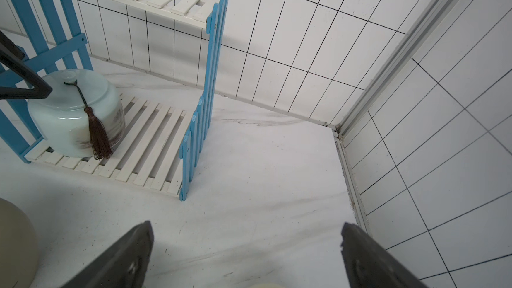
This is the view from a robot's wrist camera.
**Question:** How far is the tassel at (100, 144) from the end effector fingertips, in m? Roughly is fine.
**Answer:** 0.35

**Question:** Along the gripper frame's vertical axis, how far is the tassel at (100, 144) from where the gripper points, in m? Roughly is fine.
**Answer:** down 0.09

